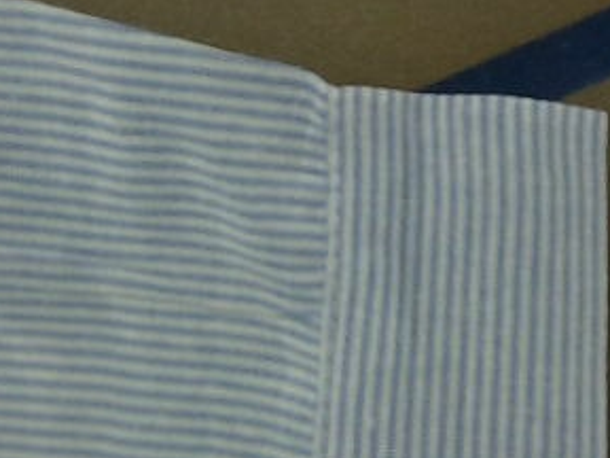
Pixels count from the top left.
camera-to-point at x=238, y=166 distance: 6 in
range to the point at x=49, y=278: 6 in
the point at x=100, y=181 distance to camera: 6 in
